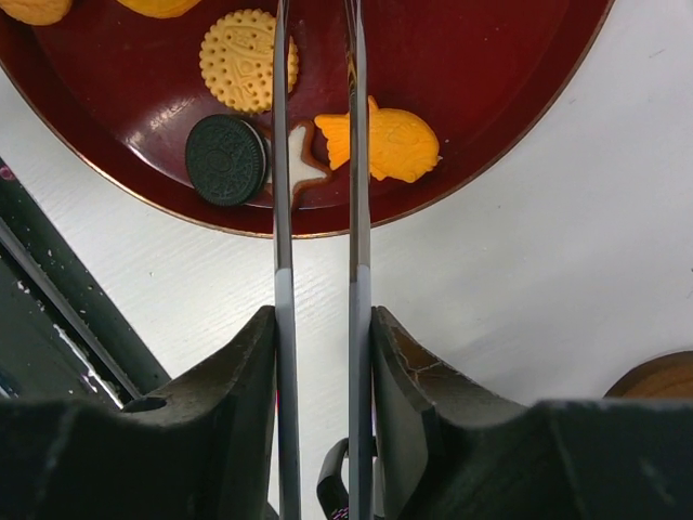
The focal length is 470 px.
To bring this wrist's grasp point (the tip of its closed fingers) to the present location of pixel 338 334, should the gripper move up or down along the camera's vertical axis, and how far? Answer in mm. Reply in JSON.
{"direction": "down", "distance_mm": 28}

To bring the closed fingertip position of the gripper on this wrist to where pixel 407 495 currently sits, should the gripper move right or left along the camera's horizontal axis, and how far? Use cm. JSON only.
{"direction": "right", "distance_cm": 1.8}

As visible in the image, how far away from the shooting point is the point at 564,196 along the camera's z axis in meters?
0.26

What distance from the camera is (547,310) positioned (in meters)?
0.28

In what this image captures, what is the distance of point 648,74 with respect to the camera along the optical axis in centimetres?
23.6

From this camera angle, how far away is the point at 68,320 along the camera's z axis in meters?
0.29

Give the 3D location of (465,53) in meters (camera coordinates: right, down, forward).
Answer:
(0.058, -0.101, 0.231)

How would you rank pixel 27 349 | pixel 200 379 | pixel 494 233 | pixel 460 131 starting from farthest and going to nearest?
pixel 27 349 → pixel 494 233 → pixel 460 131 → pixel 200 379

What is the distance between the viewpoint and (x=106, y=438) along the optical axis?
40mm

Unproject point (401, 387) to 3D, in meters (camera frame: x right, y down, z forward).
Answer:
(0.010, 0.023, 0.086)

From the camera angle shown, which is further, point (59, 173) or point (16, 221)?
point (16, 221)

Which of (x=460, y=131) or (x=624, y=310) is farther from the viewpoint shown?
(x=624, y=310)

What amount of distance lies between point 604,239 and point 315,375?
185mm

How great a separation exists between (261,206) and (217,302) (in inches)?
2.78

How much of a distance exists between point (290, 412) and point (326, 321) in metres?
0.16

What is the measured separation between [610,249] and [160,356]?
0.28 metres

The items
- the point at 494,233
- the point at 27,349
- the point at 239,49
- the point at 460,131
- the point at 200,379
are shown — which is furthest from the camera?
the point at 27,349

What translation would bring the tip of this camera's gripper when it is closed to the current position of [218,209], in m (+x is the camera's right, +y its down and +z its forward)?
(-0.061, -0.044, 0.096)

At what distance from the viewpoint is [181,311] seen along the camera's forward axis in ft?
0.93

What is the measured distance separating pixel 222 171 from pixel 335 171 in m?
0.06

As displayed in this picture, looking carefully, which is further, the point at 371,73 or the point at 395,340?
the point at 371,73

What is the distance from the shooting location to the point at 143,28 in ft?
0.75

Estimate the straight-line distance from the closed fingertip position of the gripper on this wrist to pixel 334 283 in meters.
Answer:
0.12

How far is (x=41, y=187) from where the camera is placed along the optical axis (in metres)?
0.26

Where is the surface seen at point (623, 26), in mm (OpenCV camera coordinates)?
(133, -112, 229)

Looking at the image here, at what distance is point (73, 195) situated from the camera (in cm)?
26.2

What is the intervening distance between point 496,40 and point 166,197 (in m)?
0.18
